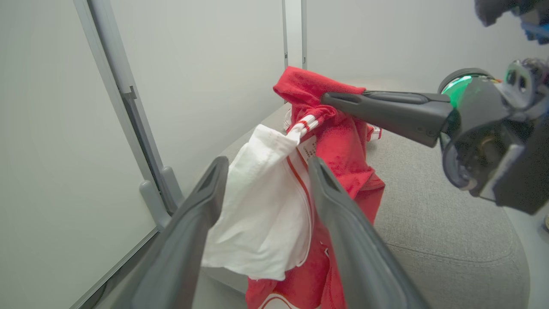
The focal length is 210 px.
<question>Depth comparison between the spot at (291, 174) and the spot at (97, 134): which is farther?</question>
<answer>The spot at (97, 134)</answer>
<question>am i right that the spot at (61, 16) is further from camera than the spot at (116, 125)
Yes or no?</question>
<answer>No</answer>
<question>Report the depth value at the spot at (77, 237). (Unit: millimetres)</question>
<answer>463 millimetres</answer>
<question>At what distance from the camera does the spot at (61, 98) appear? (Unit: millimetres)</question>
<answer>412 millimetres</answer>
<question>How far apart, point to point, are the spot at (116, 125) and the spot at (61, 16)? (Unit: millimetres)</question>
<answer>245 millimetres</answer>
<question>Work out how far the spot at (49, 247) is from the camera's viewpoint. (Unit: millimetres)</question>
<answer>414 millimetres</answer>
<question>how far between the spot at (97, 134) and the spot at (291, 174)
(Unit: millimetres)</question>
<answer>546 millimetres</answer>
